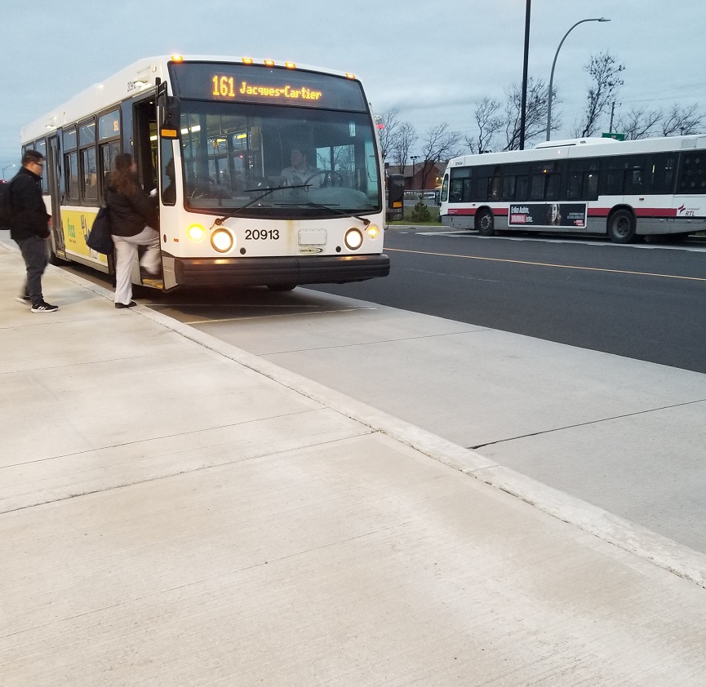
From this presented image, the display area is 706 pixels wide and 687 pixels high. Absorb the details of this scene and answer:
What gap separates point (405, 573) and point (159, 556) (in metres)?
1.06

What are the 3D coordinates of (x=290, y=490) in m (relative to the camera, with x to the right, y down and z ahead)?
(-0.32, 0.76, 3.91)

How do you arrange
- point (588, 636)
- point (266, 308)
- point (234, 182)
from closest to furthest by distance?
point (588, 636) → point (234, 182) → point (266, 308)

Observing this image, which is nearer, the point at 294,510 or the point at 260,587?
the point at 260,587

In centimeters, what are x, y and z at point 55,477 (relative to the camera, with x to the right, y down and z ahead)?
(-162, 73, 412)

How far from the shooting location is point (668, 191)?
21.7 metres

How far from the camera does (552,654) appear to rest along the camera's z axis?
101 inches

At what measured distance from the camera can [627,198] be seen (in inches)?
902

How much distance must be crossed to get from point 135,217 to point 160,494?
5834 mm

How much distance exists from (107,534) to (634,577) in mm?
2301

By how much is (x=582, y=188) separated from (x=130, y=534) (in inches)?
921

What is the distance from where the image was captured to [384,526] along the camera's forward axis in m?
3.49

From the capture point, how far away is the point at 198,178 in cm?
851

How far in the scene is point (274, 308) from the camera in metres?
10.3

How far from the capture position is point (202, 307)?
34.1 ft

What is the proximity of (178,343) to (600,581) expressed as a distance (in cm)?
535

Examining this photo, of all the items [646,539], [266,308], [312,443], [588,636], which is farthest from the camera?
[266,308]

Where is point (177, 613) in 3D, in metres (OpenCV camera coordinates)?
(-0.66, 1.01, 2.82)

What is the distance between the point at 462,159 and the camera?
28729mm

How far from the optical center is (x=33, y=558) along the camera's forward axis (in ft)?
10.7

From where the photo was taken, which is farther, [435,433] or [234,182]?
[234,182]

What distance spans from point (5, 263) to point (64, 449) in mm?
13557

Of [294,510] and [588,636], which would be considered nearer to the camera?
[588,636]
